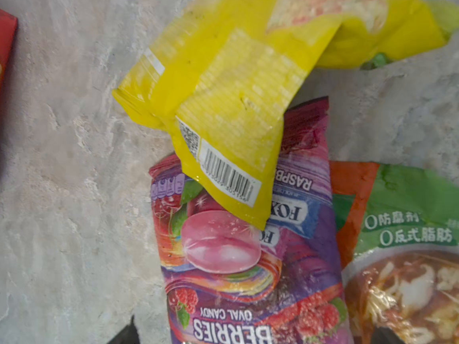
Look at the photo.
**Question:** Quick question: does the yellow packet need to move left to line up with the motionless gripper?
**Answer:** Yes

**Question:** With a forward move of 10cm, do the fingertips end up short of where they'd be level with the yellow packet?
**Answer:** No

